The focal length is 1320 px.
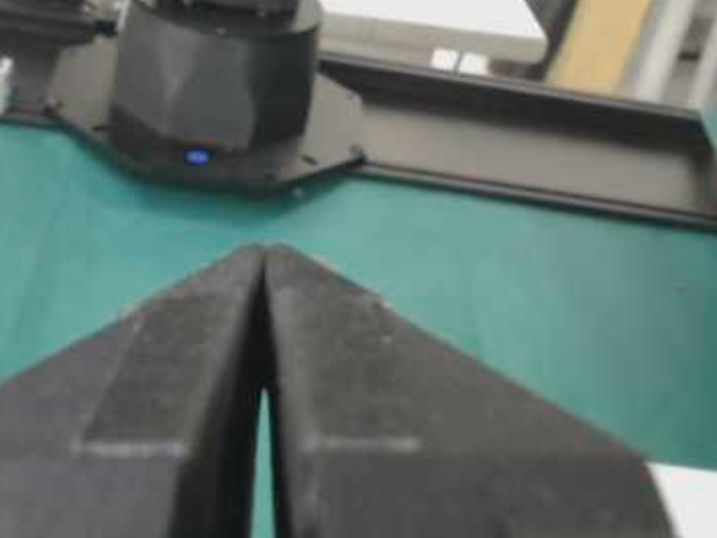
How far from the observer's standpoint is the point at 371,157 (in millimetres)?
825

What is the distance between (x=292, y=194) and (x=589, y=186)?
204 mm

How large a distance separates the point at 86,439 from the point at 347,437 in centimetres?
1.8

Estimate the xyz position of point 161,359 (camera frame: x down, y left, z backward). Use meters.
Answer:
(0.008, 0.017, -0.112)

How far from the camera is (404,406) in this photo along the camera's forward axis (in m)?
0.100

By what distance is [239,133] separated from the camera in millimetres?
762

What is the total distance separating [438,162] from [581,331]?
0.178 metres

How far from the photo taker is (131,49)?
76.1 centimetres

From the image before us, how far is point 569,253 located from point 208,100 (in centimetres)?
22.8

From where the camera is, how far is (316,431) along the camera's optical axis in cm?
9.7

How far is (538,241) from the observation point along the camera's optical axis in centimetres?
78.9

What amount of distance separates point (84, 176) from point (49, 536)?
679 mm

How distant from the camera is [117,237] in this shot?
27.27 inches

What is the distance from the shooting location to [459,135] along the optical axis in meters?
0.884

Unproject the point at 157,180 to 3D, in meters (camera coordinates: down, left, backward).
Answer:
(-0.050, 0.112, -0.737)

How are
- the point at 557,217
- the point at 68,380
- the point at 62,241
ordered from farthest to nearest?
the point at 557,217 → the point at 62,241 → the point at 68,380

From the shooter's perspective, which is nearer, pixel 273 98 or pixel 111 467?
pixel 111 467

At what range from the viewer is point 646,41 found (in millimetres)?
2379

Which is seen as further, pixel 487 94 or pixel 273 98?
pixel 487 94

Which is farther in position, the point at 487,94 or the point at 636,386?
the point at 487,94

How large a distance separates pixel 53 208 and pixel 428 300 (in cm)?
20.6

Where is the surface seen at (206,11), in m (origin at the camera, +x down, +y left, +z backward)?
(-0.147, 0.087, -0.753)

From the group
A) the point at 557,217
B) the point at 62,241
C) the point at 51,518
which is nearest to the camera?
the point at 51,518
